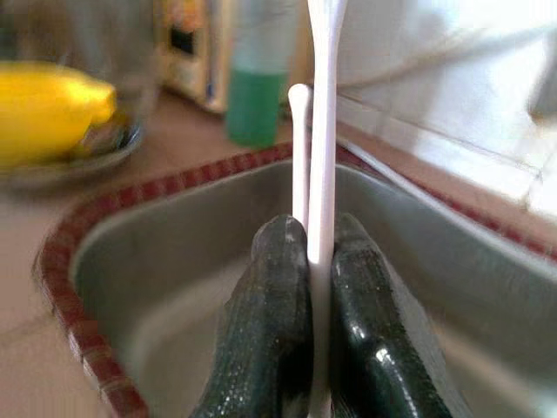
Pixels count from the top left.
Question: I'd like to know the distance between pixel <63, 334> and pixel <104, 202>. Answer in centimeters.
Answer: 11.7 cm

Question: 10 cm: is pixel <494, 261> farther than that from the camera? Yes or no?
Answer: Yes

Question: Estimate depth: pixel <25, 354>. Answer in centimeters.
Answer: 15.3 cm

Question: Give me the depth of pixel <232, 52>. Answer in centimeters.
Answer: 33.8 cm

Question: Guess how far pixel <104, 202> is from the lens. Answer in centimeters.
Answer: 25.9 cm

